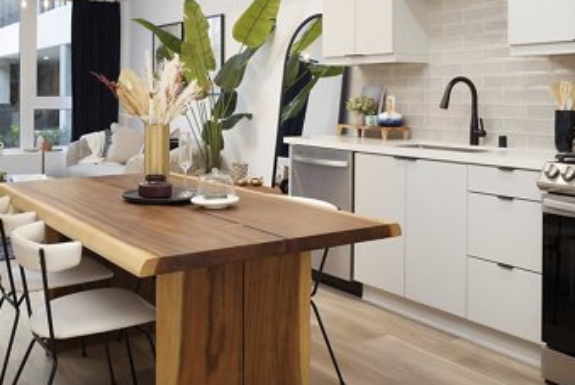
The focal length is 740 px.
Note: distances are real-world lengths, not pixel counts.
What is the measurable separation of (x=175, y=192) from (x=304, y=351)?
1042mm

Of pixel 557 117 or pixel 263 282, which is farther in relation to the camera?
pixel 557 117

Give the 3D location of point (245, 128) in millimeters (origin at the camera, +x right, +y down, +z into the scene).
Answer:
(-393, -603, 6884)

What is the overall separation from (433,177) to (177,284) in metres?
1.90

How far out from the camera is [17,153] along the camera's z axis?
28.3 ft

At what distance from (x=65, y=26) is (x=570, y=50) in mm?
7027

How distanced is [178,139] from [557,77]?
14.3ft

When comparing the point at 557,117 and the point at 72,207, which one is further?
the point at 557,117

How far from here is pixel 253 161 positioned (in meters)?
6.77

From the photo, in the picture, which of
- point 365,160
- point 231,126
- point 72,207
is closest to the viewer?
point 72,207

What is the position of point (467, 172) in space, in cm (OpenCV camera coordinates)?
(89, -10, 362)

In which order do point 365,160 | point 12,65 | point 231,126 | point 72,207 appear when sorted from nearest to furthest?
point 72,207 → point 365,160 → point 231,126 → point 12,65

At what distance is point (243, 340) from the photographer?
8.34 feet

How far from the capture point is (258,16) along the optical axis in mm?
5694

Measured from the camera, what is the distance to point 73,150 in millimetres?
7925

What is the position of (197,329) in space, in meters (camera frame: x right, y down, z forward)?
(-0.29, 0.44, 2.43)

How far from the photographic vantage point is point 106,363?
11.4 ft

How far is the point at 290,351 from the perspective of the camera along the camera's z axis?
8.76ft

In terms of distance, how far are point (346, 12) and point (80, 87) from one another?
503cm

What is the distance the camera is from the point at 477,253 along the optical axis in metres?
3.62

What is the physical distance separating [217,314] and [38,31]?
7.38 m

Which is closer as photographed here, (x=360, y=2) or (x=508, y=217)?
(x=508, y=217)

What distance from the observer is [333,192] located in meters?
4.58
